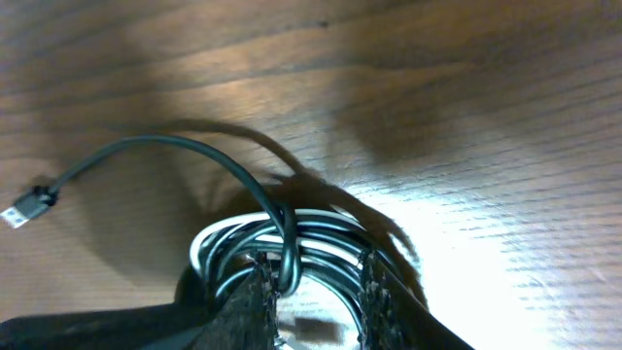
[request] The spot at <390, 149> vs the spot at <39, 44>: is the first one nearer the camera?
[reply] Yes.
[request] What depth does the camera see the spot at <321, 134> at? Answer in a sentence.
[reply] The camera is separated from the spot at <321, 134> by 12.4 cm.
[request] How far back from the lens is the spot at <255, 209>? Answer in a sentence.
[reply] In this image, the depth of the spot at <255, 209> is roughly 14.4 cm.
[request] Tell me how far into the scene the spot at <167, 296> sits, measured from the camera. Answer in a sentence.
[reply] The image puts the spot at <167, 296> at a depth of 17.9 cm.
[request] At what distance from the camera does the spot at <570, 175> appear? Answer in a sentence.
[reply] The estimated depth of the spot at <570, 175> from the camera is 10.1 cm.
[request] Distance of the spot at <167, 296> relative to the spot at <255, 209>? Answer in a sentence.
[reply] Measured in 3D, the distance from the spot at <255, 209> to the spot at <167, 296> is 8.6 cm.
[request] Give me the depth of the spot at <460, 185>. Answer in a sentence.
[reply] Along the camera's viewing axis, the spot at <460, 185> is 11.3 cm out.
